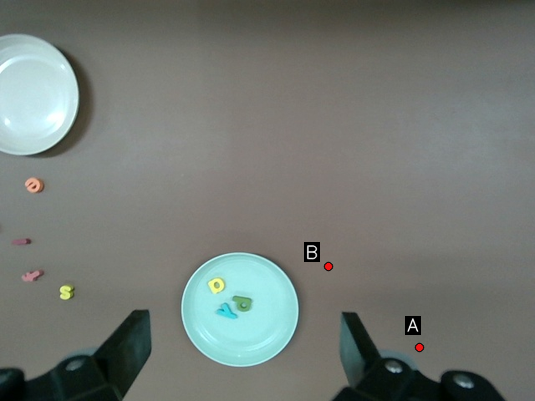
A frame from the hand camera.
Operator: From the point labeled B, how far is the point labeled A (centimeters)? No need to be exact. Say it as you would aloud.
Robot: twenty-one centimetres
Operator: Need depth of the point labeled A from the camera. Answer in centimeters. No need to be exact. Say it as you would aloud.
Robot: fifty-six centimetres
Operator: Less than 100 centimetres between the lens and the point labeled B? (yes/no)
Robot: yes
